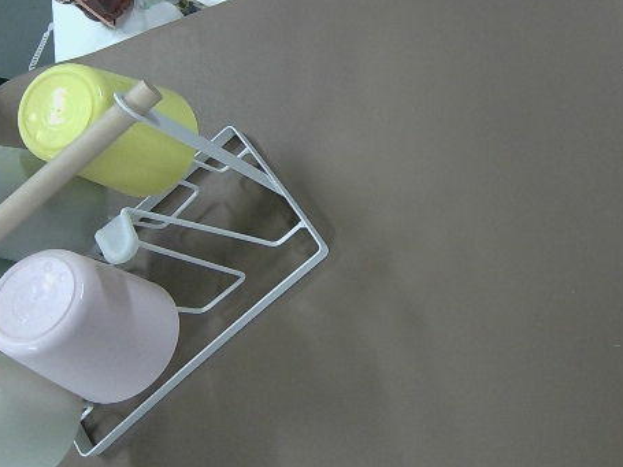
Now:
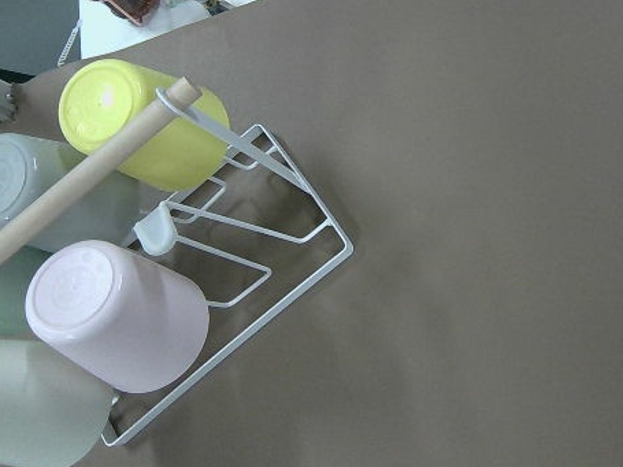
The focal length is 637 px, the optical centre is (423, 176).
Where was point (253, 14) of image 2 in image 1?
[223, 14]
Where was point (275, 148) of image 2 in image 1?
[248, 150]
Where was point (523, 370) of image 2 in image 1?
[500, 370]
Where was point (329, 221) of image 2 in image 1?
[303, 223]
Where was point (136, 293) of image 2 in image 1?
[99, 303]
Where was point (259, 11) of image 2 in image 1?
[229, 12]
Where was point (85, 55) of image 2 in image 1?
[58, 58]
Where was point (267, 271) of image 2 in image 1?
[241, 276]
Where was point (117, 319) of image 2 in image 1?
[79, 330]
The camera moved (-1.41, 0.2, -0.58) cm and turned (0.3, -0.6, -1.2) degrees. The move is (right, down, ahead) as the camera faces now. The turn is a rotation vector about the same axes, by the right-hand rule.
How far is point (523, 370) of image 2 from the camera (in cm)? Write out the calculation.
Same point in image 1: (500, 370)
Lens distortion: small
Corrected for the turn = (500, 370) rotated by (-0.3, 0.6, 1.2) degrees = (503, 376)
Shift in x = 503 - 523 = -20 px
Pixels from centre = 503 - 423 = 80 px
Depth = (focal length * move right - pixels from centre * move ahead) / shift = (637 * (-1.41) - 80 * (-0.58)) / (-20) = (-898.17 - (-46.4)) / (-20) = -851.77 / (-20) = 42.6 cm
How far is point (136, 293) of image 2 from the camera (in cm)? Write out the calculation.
Same point in image 1: (99, 303)
Lens distortion: small
Corrected for the turn = (99, 303) rotated by (-0.3, 0.6, 1.2) degrees = (104, 299)
Shift in x = 104 - 136 = -32 px
Pixels from centre = 104 - 423 = -319 px
Depth = (focal length * move right - pixels from centre * move ahead) / shift = (637 * (-1.41) - (-319) * (-0.58)) / (-32) = (-898.17 - 185.02) / (-32) = -1083.19 / (-32) = 33.8 cm
